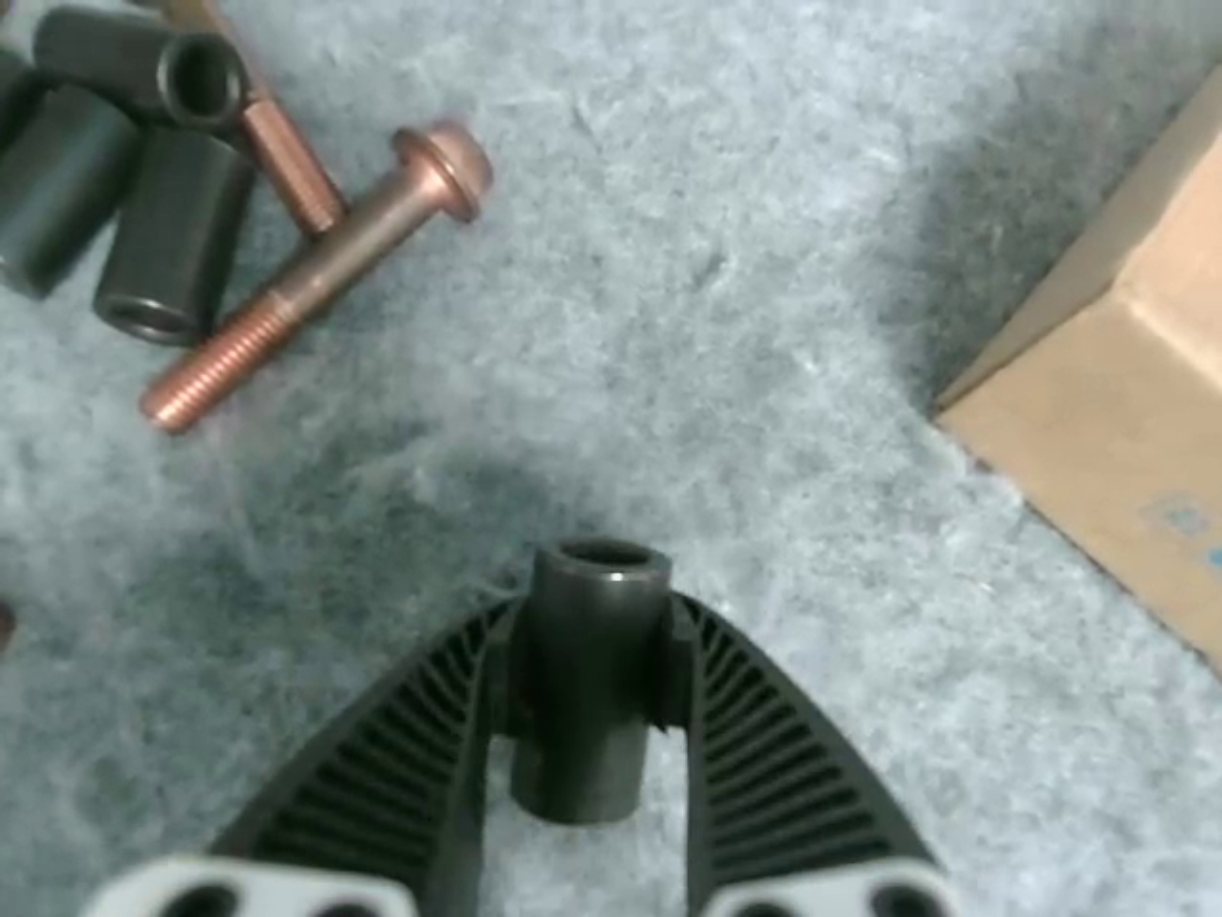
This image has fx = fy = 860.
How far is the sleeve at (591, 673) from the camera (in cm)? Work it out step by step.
Real size ≈ 3.9 cm
Edges: (591, 539), (591, 822)
Size in pixels = 822 − 539 = 283 px
Distance = focal length × real size ÷ size in pixels = 860 × 3.9 ÷ 283 = 11.9 cm
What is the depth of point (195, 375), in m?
0.14
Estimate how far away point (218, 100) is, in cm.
15.3
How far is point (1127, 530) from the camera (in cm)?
14.6
